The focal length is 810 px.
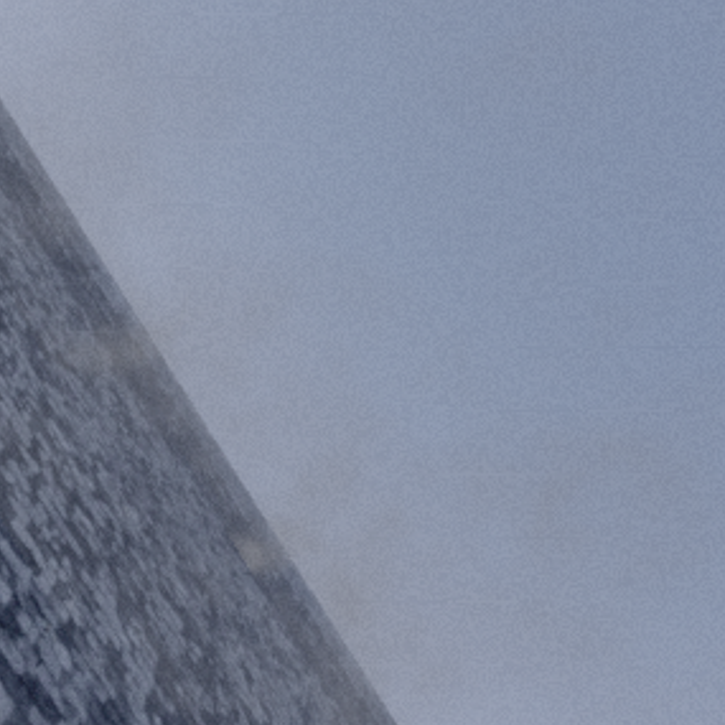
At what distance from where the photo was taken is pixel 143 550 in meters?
10.2

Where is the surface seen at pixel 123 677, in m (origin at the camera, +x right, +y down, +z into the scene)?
(-2.57, 3.27, 8.42)

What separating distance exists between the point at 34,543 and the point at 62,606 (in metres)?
0.69

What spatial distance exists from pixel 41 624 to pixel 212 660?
3.38m

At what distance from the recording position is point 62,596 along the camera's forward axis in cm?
805

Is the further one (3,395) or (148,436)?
(148,436)

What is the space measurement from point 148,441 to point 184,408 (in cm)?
153

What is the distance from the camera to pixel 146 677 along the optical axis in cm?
884

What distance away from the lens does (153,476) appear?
11521mm

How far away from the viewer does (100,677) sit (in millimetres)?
8035

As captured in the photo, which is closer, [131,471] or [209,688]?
[209,688]

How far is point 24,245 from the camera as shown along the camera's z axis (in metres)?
11.1

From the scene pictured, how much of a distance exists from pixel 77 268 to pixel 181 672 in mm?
6352

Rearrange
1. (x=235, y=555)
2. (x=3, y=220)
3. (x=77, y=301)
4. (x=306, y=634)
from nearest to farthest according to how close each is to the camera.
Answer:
(x=3, y=220) → (x=77, y=301) → (x=235, y=555) → (x=306, y=634)

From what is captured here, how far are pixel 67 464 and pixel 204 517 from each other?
3.57 metres

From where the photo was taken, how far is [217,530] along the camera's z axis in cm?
1281

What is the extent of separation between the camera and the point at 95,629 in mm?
8341

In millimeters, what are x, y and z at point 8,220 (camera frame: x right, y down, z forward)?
(-5144, -2051, 11037)

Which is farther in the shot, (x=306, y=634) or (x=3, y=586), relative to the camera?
(x=306, y=634)

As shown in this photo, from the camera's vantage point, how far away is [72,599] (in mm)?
8203

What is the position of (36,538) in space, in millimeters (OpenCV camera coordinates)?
(-3404, 1790, 8102)

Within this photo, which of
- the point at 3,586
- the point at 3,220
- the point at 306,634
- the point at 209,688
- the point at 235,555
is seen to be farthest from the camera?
the point at 306,634

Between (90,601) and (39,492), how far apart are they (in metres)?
1.28
